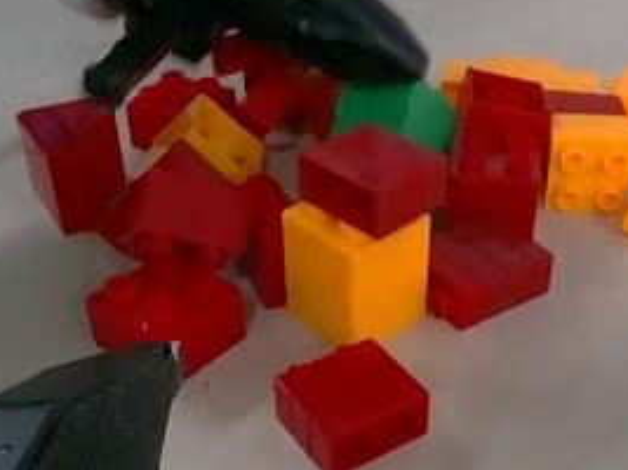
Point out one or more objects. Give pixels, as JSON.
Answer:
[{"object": "green block", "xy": [398, 113]}]

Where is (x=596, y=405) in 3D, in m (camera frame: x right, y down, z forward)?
(0.080, 0.048, 0.253)

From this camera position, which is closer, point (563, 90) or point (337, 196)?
point (337, 196)

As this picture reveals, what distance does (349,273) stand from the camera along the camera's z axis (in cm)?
25.8

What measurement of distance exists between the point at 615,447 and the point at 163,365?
17.1cm

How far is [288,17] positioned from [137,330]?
117 mm

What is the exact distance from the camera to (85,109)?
333 mm

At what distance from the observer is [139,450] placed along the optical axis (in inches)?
3.67

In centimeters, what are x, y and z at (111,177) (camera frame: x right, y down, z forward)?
(-6.7, -1.9, 33.2)

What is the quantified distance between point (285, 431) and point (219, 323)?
0.038 metres

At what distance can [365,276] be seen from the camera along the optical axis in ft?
0.856

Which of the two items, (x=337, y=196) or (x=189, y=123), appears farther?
(x=189, y=123)

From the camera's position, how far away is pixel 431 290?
0.942ft

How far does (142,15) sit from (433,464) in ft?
0.582

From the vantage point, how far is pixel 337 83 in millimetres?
344

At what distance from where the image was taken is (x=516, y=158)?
0.312 m

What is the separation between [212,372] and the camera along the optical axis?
27.8cm
